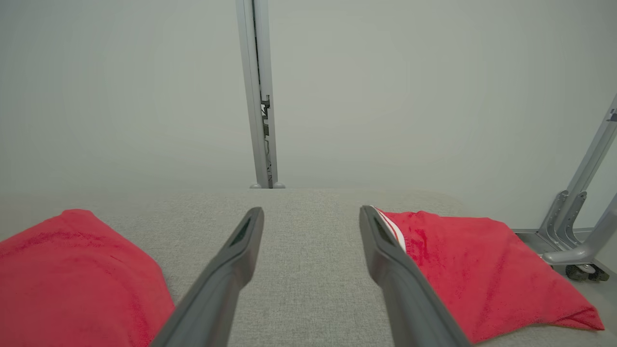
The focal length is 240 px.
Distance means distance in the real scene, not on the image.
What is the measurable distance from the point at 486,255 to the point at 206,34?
71.3 cm

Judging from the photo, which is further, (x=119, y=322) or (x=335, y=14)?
(x=335, y=14)

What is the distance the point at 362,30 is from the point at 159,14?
1.603 ft

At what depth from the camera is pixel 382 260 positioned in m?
0.080

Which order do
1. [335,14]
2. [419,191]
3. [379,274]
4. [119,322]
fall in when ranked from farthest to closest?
[335,14] → [419,191] → [119,322] → [379,274]

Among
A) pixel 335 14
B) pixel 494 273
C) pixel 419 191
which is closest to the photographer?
pixel 494 273

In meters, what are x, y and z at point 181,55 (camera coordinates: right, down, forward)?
(-0.318, -0.348, 0.590)

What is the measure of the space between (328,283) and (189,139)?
625 millimetres

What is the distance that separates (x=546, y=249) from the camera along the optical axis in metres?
0.801

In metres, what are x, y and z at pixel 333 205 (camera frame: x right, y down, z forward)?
(0.042, 0.020, 0.399)

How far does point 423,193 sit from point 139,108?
0.753 m

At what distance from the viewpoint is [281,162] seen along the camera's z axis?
738 mm

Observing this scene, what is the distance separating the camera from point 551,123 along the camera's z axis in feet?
2.157

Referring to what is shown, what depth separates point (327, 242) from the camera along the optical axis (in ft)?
0.993

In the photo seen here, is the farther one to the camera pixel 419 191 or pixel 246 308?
pixel 419 191

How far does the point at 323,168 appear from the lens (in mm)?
744

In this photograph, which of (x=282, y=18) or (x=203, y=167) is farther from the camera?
(x=203, y=167)

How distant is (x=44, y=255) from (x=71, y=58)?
653 millimetres

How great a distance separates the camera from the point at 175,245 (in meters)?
0.287

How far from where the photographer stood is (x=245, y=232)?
89 millimetres

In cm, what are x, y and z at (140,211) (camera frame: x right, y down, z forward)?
(-25.7, 2.8, 36.1)

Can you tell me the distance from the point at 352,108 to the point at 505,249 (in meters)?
0.498

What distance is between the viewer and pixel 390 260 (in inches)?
3.02
